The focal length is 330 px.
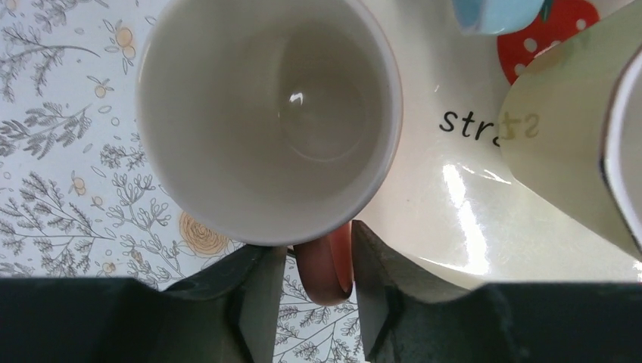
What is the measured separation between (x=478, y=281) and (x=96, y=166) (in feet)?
0.90

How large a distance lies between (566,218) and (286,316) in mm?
184

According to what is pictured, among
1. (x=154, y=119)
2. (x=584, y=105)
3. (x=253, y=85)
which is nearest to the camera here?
(x=584, y=105)

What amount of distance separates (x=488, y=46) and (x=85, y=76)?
10.23 inches

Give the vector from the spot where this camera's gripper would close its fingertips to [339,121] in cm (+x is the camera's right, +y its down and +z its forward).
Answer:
(1.1, -5.3, 2.5)

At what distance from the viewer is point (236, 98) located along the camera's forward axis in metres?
0.14

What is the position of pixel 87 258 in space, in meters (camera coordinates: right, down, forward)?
(-0.188, 0.059, 0.258)

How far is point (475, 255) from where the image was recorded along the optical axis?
191mm

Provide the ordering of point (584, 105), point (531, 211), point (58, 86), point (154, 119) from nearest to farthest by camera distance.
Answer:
point (584, 105)
point (154, 119)
point (531, 211)
point (58, 86)

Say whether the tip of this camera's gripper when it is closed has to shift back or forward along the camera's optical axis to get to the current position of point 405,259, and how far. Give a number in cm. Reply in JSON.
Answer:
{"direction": "back", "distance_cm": 5.1}

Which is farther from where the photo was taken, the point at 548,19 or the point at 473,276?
the point at 473,276

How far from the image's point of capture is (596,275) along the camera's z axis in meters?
0.18

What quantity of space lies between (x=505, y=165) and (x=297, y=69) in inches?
4.85

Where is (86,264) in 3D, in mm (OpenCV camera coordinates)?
(-190, 64, 259)

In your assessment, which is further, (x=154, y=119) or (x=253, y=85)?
(x=253, y=85)

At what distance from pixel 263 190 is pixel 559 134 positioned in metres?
0.10

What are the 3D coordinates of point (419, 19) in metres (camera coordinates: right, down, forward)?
(0.052, -0.089, 0.173)

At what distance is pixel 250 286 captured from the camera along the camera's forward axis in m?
0.08

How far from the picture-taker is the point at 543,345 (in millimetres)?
30

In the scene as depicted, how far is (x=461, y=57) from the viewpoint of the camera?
17.3 cm

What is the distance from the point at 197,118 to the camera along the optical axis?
0.384 ft

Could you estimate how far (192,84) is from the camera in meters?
0.11

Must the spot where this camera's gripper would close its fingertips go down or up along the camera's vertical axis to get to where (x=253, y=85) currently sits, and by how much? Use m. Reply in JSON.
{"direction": "up", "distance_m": 0.063}

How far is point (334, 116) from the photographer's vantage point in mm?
175

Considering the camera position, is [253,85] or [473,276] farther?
[473,276]

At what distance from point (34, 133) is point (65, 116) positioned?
3.4 centimetres

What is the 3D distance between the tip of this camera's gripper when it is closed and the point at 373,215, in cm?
6.0
